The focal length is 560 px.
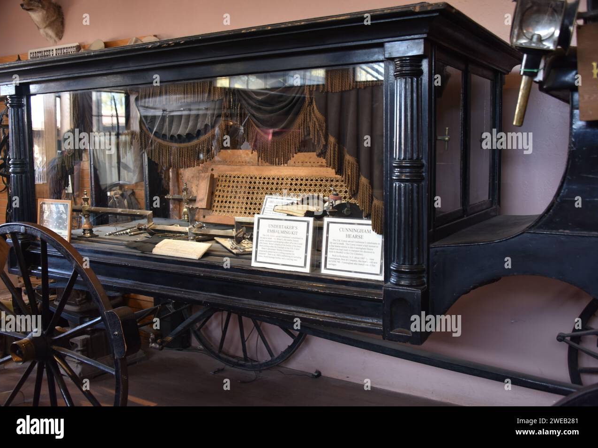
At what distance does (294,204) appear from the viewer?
2.56 meters

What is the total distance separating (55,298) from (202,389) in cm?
126

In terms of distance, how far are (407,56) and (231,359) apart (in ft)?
8.62

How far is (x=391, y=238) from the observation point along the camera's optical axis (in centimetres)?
187

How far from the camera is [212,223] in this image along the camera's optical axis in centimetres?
302

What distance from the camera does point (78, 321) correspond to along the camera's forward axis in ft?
9.74

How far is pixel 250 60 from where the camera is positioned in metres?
2.14

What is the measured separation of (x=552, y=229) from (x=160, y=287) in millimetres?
1574

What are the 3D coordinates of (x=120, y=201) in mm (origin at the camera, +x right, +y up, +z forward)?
(-1025, 129, 3224)

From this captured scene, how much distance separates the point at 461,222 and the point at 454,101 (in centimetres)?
46

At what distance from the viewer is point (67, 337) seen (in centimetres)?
226

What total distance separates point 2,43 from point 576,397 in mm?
5490

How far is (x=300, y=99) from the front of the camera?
7.38 ft

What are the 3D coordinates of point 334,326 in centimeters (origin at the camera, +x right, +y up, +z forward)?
(13, -36, 201)

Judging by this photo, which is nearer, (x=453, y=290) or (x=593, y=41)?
(x=593, y=41)

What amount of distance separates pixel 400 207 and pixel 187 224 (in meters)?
1.46

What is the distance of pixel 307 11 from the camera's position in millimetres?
3287

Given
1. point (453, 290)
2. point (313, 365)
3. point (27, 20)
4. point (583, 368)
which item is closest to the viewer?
point (453, 290)

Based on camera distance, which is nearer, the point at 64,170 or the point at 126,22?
the point at 64,170

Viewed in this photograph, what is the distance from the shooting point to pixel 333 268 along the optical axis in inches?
83.0

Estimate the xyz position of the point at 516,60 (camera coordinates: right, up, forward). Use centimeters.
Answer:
(99, 74, 256)

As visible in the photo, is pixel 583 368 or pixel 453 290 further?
pixel 583 368

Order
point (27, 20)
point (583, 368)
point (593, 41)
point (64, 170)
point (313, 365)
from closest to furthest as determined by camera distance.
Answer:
point (593, 41) < point (583, 368) < point (64, 170) < point (313, 365) < point (27, 20)
